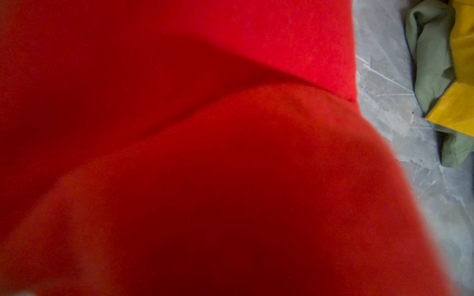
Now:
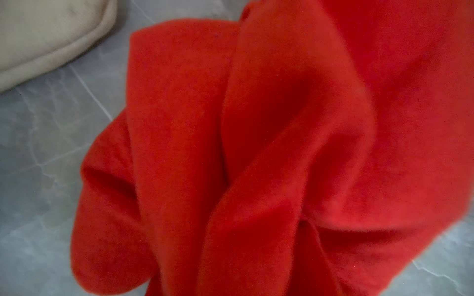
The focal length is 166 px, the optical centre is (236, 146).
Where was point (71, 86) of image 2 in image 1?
out of view
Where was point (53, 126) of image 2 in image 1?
out of view
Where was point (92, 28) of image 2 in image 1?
out of view
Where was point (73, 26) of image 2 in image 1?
out of view
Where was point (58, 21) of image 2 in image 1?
out of view
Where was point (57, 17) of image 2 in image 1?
out of view
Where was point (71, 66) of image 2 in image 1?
out of view
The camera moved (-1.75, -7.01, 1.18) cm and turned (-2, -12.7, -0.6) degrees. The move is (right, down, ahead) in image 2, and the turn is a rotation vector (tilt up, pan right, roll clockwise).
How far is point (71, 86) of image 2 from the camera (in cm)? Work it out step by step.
Match in image 1: out of view, so can't triangulate
Depth by eye ≈ 9.2 cm
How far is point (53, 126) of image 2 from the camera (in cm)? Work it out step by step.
Match in image 1: out of view, so can't triangulate
Depth by eye ≈ 9.2 cm
